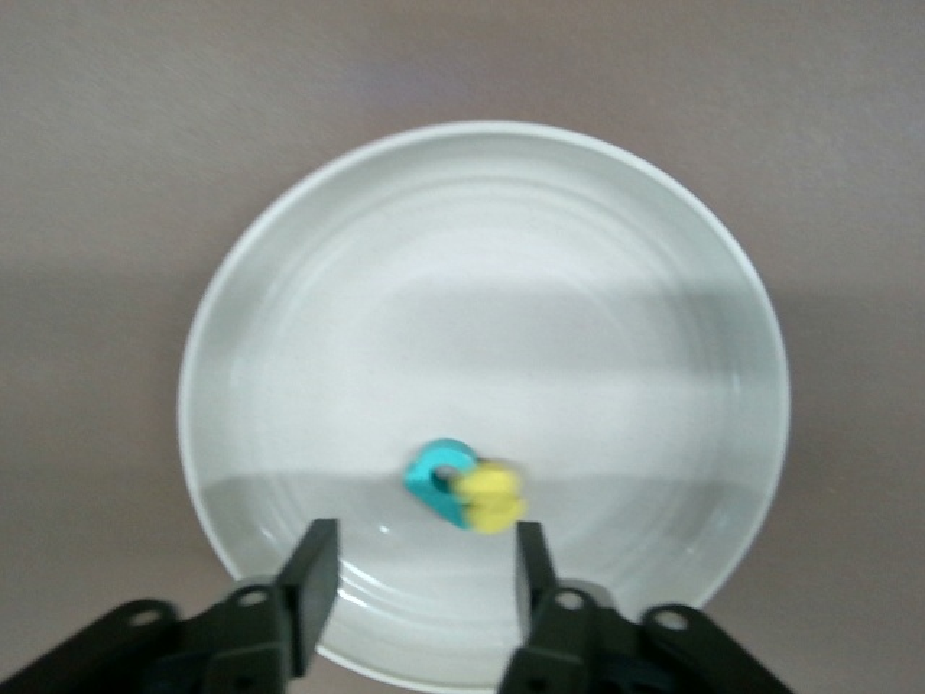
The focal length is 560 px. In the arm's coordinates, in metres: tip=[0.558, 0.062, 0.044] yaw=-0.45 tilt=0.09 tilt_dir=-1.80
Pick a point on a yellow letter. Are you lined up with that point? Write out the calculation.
Yellow letter: pixel (495, 498)
Spot straight below the gripper: (432, 494)
Error right in the picture: about 0.022 m
Error up in the picture: about 0.000 m
Picture right, in the arm's axes = (cos(yaw), sin(yaw)) = (cos(-0.45), sin(-0.45)) = (0.900, -0.435)
Picture up, in the arm's axes = (-sin(yaw), cos(yaw)) = (0.435, 0.900)
Move = error right * picture right + error up * picture up = 0.022 * (0.900, -0.435) + 0.000 * (0.435, 0.900) = (0.020, -0.010) m
New position = tip + move = (0.558, 0.062) + (0.020, -0.010) = (0.578, 0.052) m
Distance to move = sqrt(0.020^2 + (-0.010)^2) = 0.022 m
Lined up (within 0.02 m)? 0.022 >= 0.02, so no
